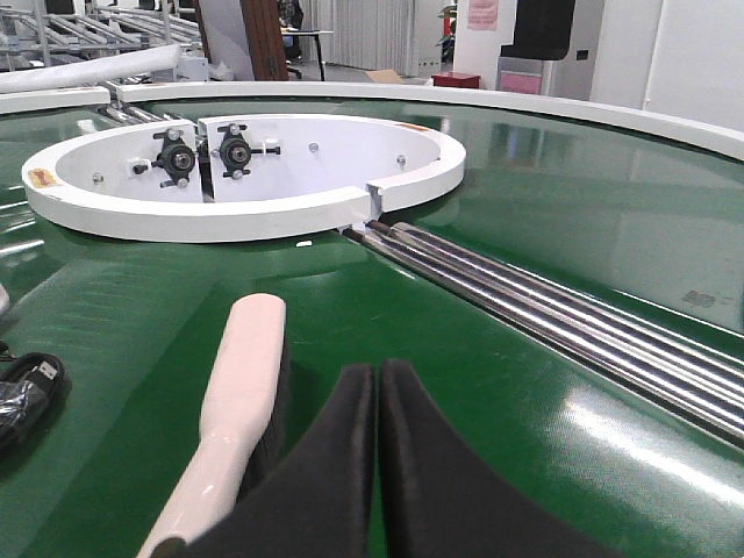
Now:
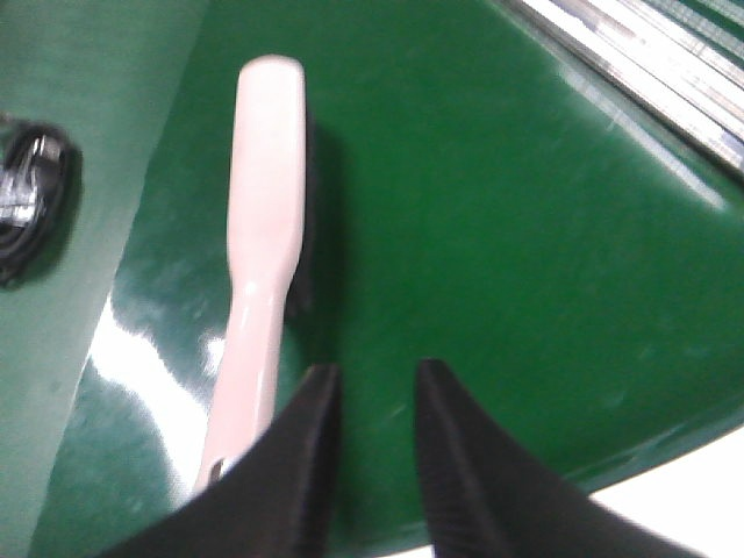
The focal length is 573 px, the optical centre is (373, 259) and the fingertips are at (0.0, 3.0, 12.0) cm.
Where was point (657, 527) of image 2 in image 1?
out of view
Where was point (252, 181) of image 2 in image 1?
[232, 365]
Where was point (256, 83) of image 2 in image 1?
[245, 306]
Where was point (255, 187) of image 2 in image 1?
[233, 368]
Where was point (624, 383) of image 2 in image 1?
out of view
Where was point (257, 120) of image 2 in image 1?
[243, 327]
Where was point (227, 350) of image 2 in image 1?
[187, 471]
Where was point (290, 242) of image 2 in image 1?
[261, 403]
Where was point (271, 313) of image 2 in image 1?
[236, 449]
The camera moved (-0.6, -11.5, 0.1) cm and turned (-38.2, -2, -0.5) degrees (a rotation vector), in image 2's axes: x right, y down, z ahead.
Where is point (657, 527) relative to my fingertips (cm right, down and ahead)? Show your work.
Same point in image 1: out of view, so can't triangulate
Estimated depth: about 27.3 cm
Right of the camera: about 13.4 cm
Down from the camera: about 12.6 cm
Offset = (right, down, depth) - fingertips = (13.4, 12.6, 27.3) - (0.0, 3.0, 12.0) = (13.4, 9.6, 15.3) cm
If I closed now, would that point be between the fingertips? no
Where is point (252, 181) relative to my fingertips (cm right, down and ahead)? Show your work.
Same point in image 1: (232, 365)
Lens distortion: small
Without the rotation = (232, 365) rotated by (38.2, 2, 0.5) degrees = (240, -43)
Parallax in y = -43 - 181 = -224 px
Pixels from centre = -43 - 259 = -302 px
Depth = (focal length * move down - pixels from centre * move ahead) / parallax = (573 * (-11.5) - (-302) * 0.1) / (-224) = (-6589.5 - (-30.2)) / (-224) = -6559.3 / (-224) = 29.3 cm
Right of the camera = (x - centre x) * depth / focal length = (252 - 373) * 29.3 / 573 = -6.2 cm
Down from the camera = (y - centre y) * depth / focal length = (181 - 259) * 29.3 / 573 = -4.0 cm
Offset = (right, down, depth) - fingertips = (-6.2, -4.0, 29.3) - (0.0, 3.0, 12.0) = (-6.2, -7.0, 17.3) cm
If I closed now, would that point be between the fingertips? no
